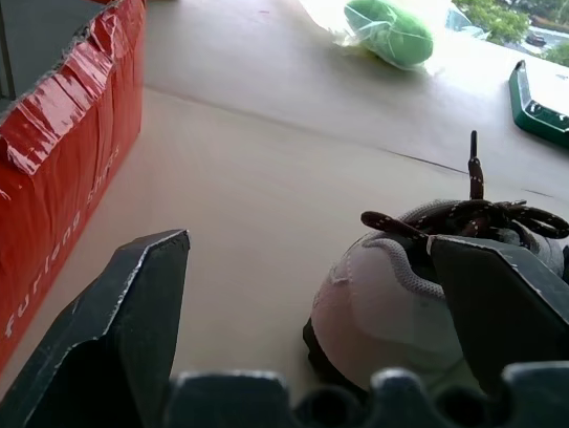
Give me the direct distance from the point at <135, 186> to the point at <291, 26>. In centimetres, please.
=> Around 29.9 centimeters
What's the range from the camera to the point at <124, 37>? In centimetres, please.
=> Around 18.4 centimeters
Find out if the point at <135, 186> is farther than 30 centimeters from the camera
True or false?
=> False
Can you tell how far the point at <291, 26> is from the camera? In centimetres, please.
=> Around 43.0 centimeters
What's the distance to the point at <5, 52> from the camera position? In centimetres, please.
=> Around 19.4 centimeters
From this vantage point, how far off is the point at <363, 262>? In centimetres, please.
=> Around 13.4 centimeters
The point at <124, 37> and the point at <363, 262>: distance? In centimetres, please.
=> Around 14.4 centimeters
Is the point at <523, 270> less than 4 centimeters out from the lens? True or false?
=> False
